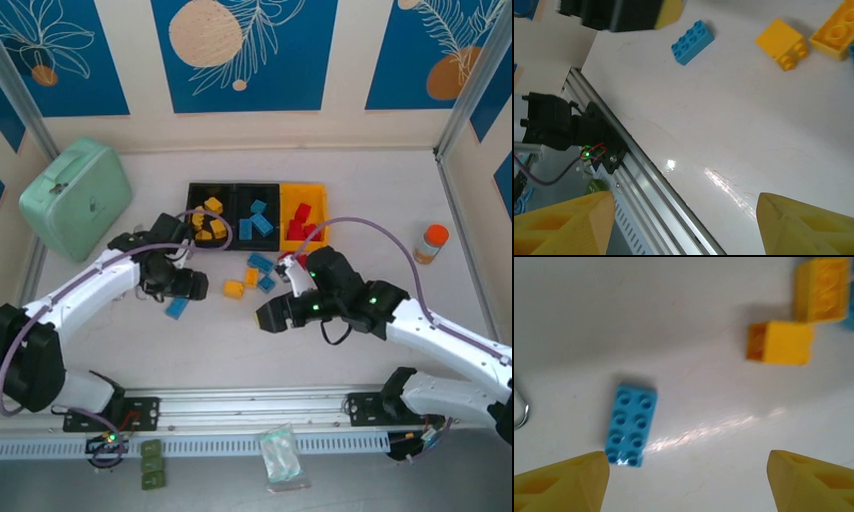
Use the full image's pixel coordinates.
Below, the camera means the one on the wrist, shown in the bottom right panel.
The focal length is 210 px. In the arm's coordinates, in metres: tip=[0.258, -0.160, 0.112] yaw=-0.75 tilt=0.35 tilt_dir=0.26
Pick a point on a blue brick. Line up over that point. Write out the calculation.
Blue brick: at (631, 424)
Where the gripper would land: (667, 408)
Offset right in the image ~ -0.030 m
Offset up in the image ~ -0.006 m
Image right, in the arm's axes = (cos(yaw), sin(yaw)) = (cos(-0.75), sin(-0.75)) = (0.732, -0.682)
Image up, in the arm's axes = (-sin(yaw), cos(yaw)) = (0.682, 0.732)
Move = offset right * image right + offset up * image up = -0.030 * (0.732, -0.682) + (-0.006) * (0.682, 0.732) = (-0.026, 0.016) m
Target = tip + move = (0.258, -0.160) + (-0.026, 0.016) = (0.232, -0.144) m
Length of the move = sqrt((-0.026)**2 + 0.016**2) = 0.031 m
Lined up before the move (within 0.02 m)? 0.031 >= 0.02, so no
